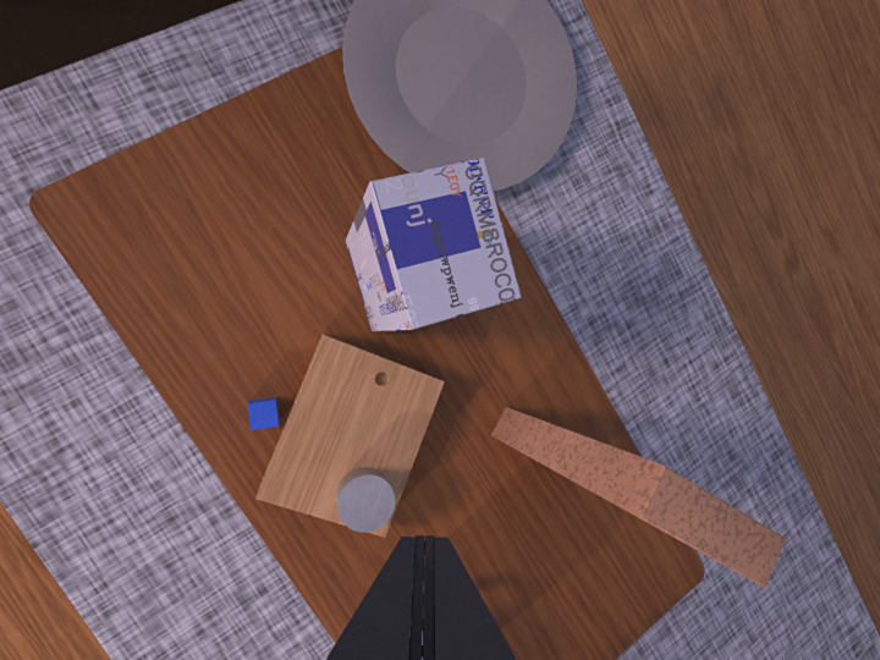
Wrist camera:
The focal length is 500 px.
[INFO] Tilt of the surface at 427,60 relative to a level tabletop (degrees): 0
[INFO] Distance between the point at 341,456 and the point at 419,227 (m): 0.21
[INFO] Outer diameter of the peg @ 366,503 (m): 0.04
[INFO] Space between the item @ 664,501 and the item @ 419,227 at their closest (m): 0.11
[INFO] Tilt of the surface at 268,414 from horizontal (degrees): 0
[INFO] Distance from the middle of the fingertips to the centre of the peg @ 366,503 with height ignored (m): 0.08
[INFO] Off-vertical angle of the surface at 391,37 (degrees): 70
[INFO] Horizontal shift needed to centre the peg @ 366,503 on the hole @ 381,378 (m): 0.09
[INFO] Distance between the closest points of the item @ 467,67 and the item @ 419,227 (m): 0.03
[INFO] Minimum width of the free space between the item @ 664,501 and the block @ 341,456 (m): 0.07
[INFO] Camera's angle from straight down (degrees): 15
